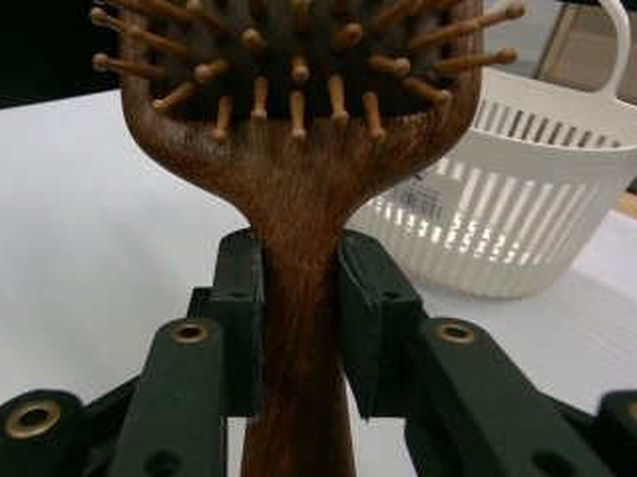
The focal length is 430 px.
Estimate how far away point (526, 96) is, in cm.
27.7
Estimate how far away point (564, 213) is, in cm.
21.6
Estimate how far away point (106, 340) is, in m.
0.222
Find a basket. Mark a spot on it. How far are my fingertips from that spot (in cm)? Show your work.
Where the fingertips would meet: pixel (291, 271), depth ≈ 11.2 cm
Basket: pixel (482, 225), depth ≈ 22.7 cm
Ahead = object depth − fingertip depth = 22.7 − 11.2 = 11.5 cm
Right of the fingertips ≈ 11.0 cm
Down from the fingertips ≈ -1.6 cm
Total distance = √(ahead² + right² + down²) = √(11.5² + 11.0² + (-1.6)²) = 16.0 cm
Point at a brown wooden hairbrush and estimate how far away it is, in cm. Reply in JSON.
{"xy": [301, 100], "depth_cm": 8.4}
